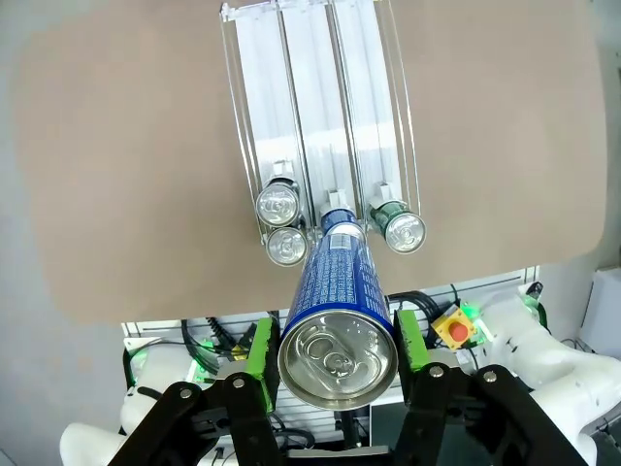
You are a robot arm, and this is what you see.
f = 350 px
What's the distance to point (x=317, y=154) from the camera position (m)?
0.521m

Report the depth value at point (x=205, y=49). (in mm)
474mm

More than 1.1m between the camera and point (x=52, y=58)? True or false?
false

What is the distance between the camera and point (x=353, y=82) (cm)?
49.0cm

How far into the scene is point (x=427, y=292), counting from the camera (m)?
0.759m

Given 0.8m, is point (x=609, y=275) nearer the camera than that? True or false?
false

